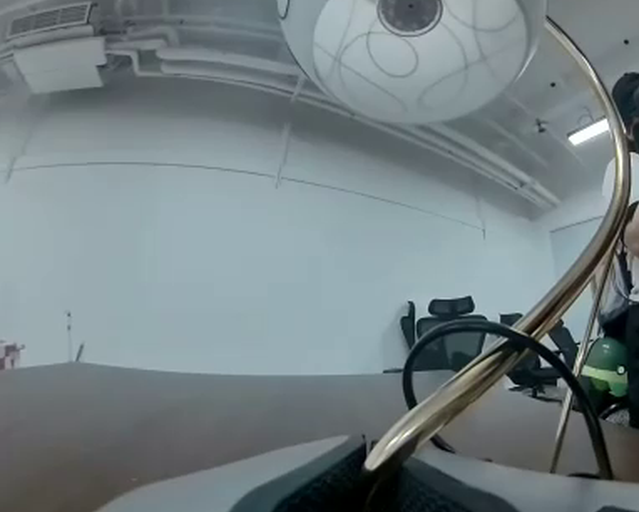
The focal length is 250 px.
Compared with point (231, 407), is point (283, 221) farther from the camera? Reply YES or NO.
YES
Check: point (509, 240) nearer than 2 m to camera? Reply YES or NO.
NO
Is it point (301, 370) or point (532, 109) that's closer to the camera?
point (301, 370)
